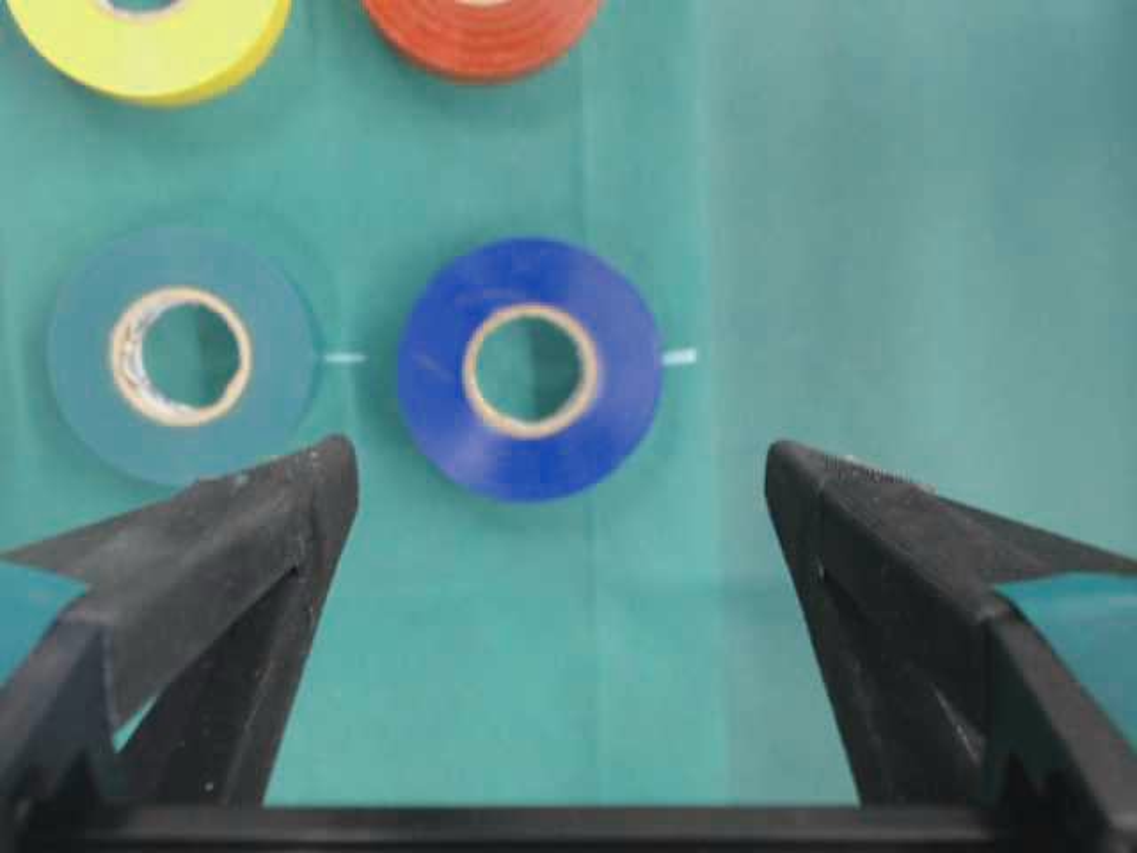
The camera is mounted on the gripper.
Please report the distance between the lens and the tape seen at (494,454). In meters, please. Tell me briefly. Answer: The tape seen at (494,454) sits 0.322 meters from the camera.
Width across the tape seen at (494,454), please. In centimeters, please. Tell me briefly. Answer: The breadth of the tape seen at (494,454) is about 7.5 centimeters.
